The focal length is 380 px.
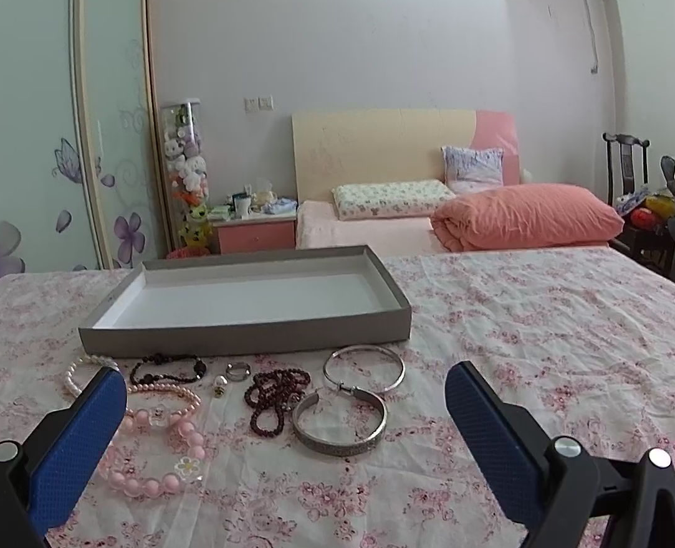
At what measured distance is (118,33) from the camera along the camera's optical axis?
60.63 inches

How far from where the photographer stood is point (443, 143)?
7.453 ft

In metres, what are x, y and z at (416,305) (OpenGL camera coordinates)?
(0.090, -0.036, -0.431)

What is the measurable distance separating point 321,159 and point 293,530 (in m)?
2.240

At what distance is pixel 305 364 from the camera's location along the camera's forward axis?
1.082 ft

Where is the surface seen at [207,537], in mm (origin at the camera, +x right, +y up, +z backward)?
(-65, -146, -166)

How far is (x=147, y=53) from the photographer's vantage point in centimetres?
192.6

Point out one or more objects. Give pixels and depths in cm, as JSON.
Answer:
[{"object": "empty tray", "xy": [247, 335], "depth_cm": 33.3}]

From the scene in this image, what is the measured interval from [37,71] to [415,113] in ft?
6.740

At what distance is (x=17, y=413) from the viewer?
9.06 inches

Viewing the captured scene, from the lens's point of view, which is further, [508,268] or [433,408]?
[508,268]

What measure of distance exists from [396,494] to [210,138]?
2.395 m

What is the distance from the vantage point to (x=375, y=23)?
6.717ft

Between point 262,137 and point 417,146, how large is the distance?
3.177 feet

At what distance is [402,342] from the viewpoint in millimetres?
359

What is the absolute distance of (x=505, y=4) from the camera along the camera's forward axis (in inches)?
79.52

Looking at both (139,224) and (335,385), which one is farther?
(139,224)

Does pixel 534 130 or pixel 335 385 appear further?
pixel 534 130
